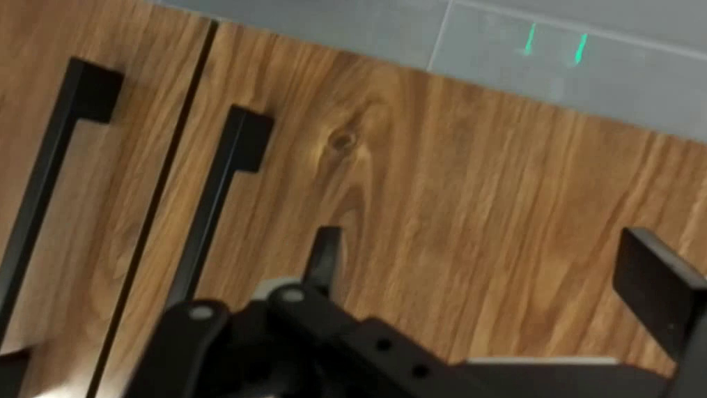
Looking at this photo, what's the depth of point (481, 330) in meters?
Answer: 0.263 meters
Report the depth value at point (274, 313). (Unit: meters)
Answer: 0.111 meters
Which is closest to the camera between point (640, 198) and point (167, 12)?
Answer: Point (640, 198)
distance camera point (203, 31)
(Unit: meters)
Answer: 0.320 meters
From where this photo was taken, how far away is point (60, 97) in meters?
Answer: 0.307 meters
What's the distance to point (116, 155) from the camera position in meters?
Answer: 0.332 meters
